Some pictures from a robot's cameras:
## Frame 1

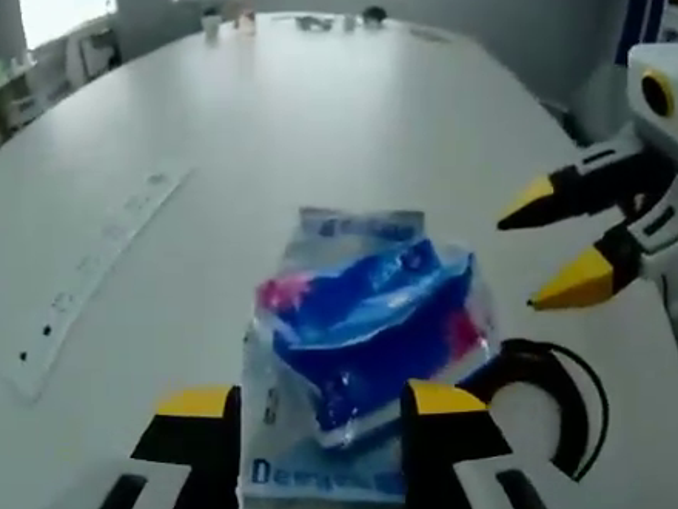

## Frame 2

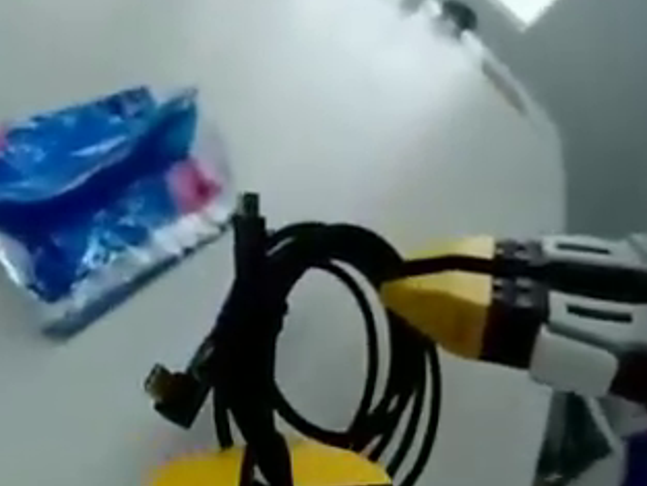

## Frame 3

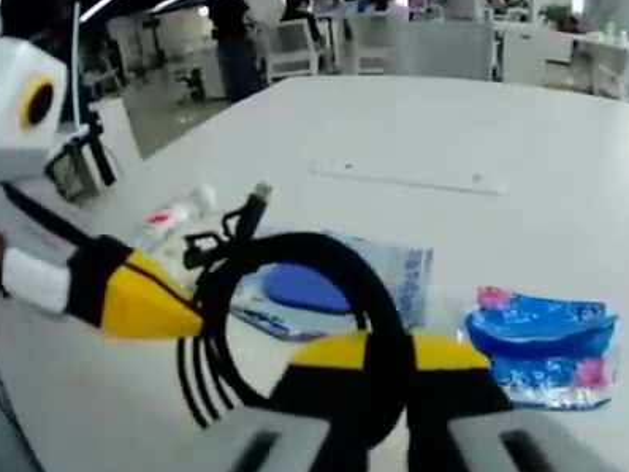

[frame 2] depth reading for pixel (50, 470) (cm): 12.1
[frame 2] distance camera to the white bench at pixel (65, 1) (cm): 26.5
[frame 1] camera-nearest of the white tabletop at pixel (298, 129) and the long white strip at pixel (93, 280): long white strip
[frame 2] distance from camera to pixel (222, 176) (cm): 24.6
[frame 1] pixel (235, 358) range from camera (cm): 19.2
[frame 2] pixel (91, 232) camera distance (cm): 17.5
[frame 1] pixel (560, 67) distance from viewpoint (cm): 158.9
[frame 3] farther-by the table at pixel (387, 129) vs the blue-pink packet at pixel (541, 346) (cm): 40.8
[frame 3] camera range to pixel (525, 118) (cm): 56.1
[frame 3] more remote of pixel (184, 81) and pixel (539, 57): pixel (184, 81)
